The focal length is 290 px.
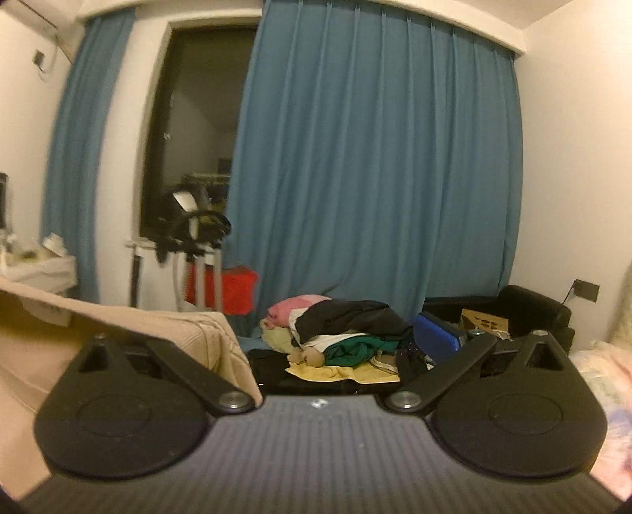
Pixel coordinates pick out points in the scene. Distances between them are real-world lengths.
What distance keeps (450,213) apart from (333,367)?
2.902 ft

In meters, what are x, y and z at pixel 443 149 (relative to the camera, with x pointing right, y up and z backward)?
(0.583, 0.478, -1.277)

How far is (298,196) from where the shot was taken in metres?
1.353

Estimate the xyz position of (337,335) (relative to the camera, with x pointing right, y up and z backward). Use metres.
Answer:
(0.061, -0.341, -1.132)

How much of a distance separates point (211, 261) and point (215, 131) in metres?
0.867

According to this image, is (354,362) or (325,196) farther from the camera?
(325,196)

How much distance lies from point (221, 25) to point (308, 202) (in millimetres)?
1332

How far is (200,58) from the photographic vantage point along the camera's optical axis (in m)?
1.451

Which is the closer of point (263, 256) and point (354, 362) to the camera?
point (354, 362)

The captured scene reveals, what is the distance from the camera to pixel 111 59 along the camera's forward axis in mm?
1239

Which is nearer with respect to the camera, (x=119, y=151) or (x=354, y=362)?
(x=354, y=362)

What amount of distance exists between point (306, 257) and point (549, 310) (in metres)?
1.291

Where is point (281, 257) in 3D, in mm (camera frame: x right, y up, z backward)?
(-197, -40, -1405)

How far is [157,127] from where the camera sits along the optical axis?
149.2 cm

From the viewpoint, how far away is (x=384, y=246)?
1.360m

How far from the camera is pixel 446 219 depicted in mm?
1325

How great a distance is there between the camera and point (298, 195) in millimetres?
1353

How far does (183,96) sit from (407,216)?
1.475 metres

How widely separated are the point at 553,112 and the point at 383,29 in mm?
1056

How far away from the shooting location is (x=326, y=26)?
1240mm

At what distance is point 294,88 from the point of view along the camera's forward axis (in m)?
1.295
